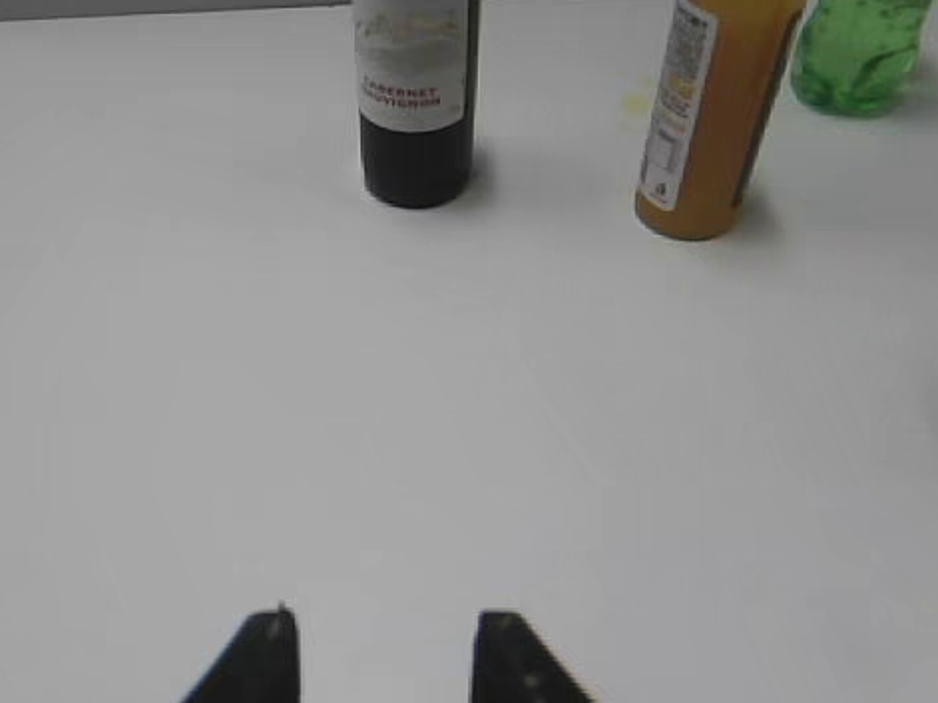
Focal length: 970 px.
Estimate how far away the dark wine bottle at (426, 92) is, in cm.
47.3
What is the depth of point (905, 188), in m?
0.506
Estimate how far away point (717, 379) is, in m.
0.436
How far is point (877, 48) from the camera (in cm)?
51.5
